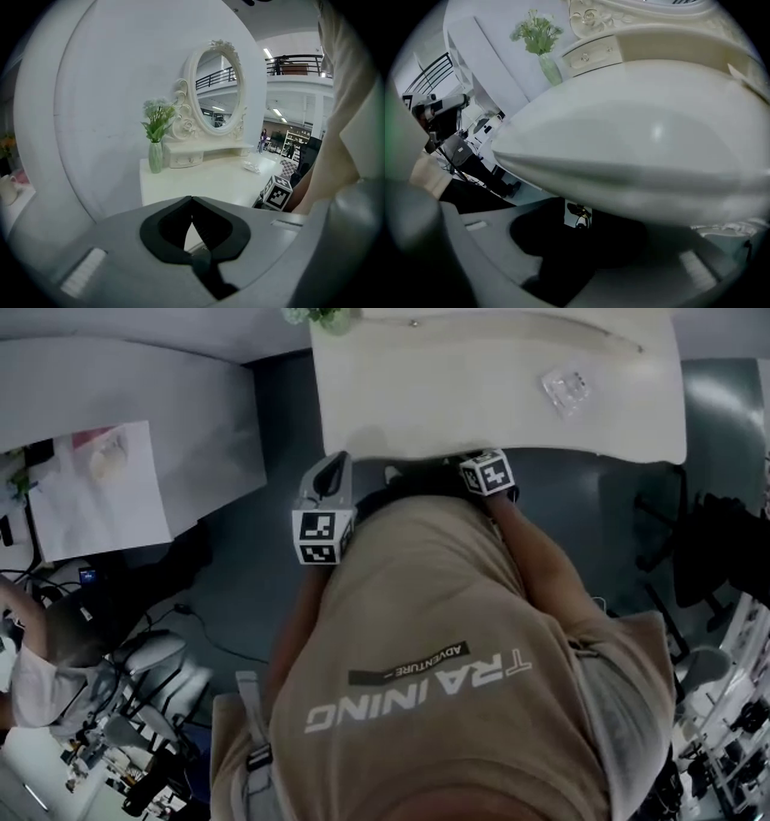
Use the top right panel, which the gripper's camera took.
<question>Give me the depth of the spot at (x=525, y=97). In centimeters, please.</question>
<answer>That's 70 cm.</answer>
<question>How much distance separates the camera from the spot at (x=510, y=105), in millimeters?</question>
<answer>Roughly 618 mm from the viewpoint.</answer>
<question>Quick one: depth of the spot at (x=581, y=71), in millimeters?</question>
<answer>About 226 mm.</answer>
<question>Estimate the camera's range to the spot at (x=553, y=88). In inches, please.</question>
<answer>Its depth is about 11 in.</answer>
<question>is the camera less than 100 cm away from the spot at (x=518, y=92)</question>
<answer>yes</answer>
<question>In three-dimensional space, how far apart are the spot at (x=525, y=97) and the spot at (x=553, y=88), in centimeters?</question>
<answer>About 64 cm, straight-line.</answer>
